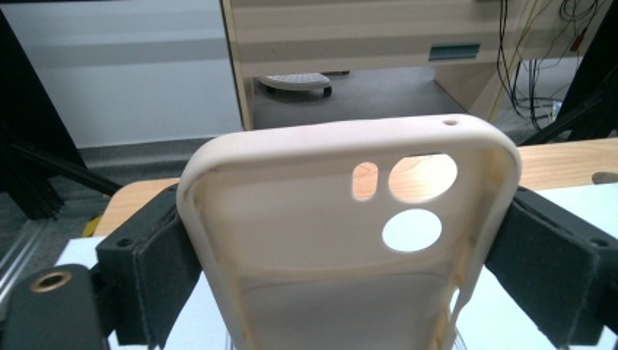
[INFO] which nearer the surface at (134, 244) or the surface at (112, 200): the surface at (134, 244)
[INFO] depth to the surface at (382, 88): 191.4 cm
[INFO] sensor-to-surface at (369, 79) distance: 200.9 cm
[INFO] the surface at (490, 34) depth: 128.1 cm
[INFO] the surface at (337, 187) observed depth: 7.9 cm
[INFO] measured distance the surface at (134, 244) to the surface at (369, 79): 208.3 cm
